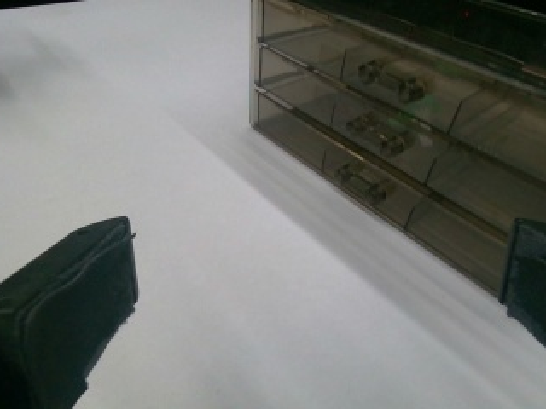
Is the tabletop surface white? Yes, it's white.
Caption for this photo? Open gripper near a translucent drawer unit
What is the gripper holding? The gripper isn't holding anything.
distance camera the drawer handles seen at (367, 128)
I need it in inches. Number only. 8.4
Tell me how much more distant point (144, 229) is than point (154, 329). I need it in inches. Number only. 1.8
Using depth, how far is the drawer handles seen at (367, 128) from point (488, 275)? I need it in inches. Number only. 4.1
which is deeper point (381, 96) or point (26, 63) point (26, 63)
